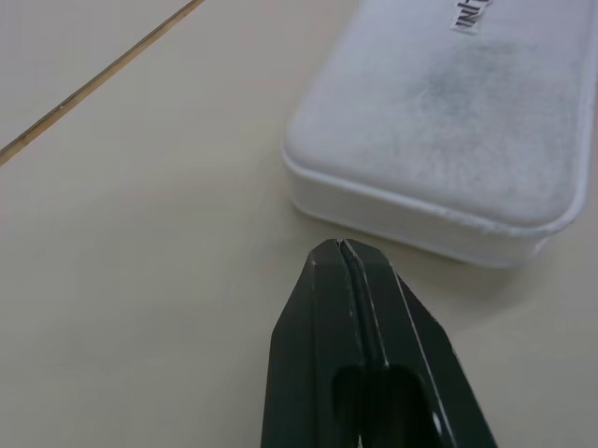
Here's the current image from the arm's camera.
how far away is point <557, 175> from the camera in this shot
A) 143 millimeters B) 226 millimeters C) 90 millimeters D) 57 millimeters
C) 90 millimeters
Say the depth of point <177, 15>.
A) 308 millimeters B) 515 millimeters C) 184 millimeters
C) 184 millimeters
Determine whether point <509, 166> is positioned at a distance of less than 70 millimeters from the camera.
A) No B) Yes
A) No
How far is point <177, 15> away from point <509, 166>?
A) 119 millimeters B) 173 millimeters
B) 173 millimeters
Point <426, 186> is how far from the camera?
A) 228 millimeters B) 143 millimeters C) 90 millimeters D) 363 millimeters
C) 90 millimeters
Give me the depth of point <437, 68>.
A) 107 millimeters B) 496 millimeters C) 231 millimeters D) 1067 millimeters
A) 107 millimeters
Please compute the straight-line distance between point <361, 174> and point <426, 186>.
16 millimeters
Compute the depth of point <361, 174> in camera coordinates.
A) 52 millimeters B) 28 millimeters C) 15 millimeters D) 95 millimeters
D) 95 millimeters
